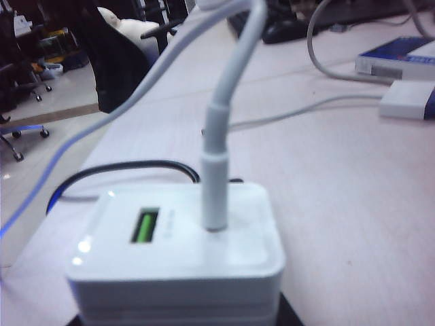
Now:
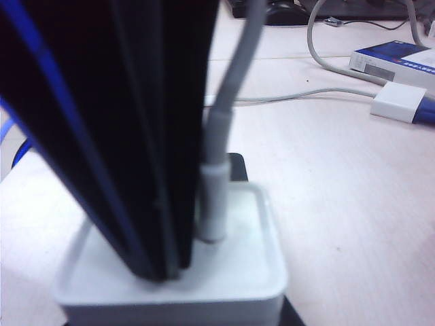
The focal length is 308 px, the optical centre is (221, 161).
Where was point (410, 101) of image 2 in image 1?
[419, 97]
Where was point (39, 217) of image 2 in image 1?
[67, 261]
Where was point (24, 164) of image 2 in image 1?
[54, 212]
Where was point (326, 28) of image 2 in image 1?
[332, 36]
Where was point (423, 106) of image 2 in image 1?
[433, 101]
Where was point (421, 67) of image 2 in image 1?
[428, 60]
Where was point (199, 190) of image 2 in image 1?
moved
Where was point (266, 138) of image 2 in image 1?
[274, 156]
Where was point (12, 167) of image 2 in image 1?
[46, 216]
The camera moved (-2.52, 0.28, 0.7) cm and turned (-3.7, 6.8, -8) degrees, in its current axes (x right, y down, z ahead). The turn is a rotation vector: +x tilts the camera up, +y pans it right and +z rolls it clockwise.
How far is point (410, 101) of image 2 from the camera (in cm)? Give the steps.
Match in image 1: (419, 97)
Lens distortion: small
With the camera's turn undone = (419, 97) rotated by (3.7, -6.8, 8) degrees = (381, 105)
Parallax in x = 381 - 410 = -29 px
Pixels from centre = 381 - 221 = 160 px
Depth = (focal length · move right - pixels from centre · move ahead) / parallax = (308 · (-2.52) - 160 · 0.7) / (-29) = (-776.16 - 112) / (-29) = -888.16 / (-29) = 30.6 cm
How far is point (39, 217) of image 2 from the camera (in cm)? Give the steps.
Match in image 1: (67, 261)
Lens distortion: small
With the camera's turn undone = (67, 261) rotated by (3.7, -6.8, 8) degrees = (9, 220)
Parallax in x = 9 - 39 = -30 px
Pixels from centre = 9 - 221 = -212 px
Depth = (focal length · move right - pixels from centre · move ahead) / parallax = (308 · (-2.52) - (-212) · 0.7) / (-30) = (-776.16 - (-148.4)) / (-30) = -627.76 / (-30) = 20.9 cm
